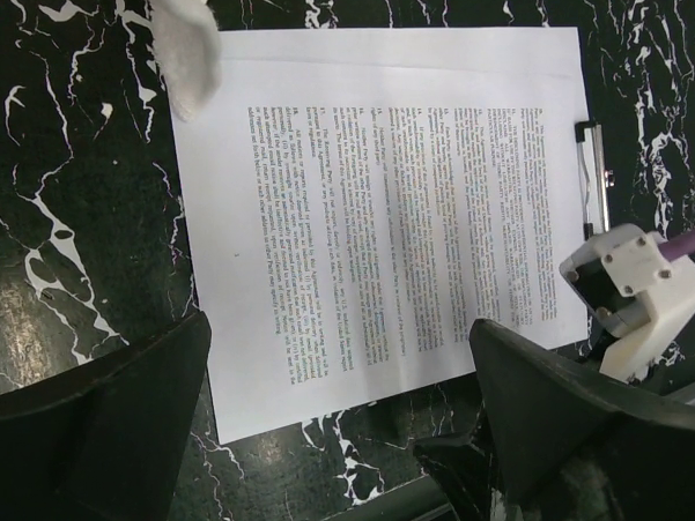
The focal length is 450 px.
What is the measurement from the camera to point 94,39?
22.3 cm

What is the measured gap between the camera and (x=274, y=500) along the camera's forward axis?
26.5 cm

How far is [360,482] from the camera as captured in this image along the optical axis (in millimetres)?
288

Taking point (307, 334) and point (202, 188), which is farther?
point (307, 334)

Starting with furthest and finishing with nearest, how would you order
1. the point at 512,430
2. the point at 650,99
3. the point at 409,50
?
the point at 650,99, the point at 409,50, the point at 512,430

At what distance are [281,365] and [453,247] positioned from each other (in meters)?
0.141

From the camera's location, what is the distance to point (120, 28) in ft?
0.748

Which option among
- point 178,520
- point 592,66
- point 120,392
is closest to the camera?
point 120,392

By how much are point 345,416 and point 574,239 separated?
0.752 feet

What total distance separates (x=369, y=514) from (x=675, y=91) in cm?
44.6

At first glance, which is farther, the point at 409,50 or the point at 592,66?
the point at 592,66

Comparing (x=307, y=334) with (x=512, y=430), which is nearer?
(x=512, y=430)

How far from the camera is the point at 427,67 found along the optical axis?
29.9 cm

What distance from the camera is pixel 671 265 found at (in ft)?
0.603

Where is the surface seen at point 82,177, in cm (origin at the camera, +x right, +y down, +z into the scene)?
(-13.1, -4.1, 22.2)

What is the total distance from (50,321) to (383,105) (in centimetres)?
22.2

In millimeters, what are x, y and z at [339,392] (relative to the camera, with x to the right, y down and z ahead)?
(-5, 83, 280)

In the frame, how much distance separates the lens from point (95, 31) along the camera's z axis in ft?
0.733

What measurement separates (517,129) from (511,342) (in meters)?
0.258

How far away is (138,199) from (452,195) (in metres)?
0.197

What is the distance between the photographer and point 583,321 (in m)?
0.367

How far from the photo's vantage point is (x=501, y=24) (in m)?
0.325

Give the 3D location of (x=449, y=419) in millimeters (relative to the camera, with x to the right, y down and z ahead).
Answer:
(72, 113, 316)
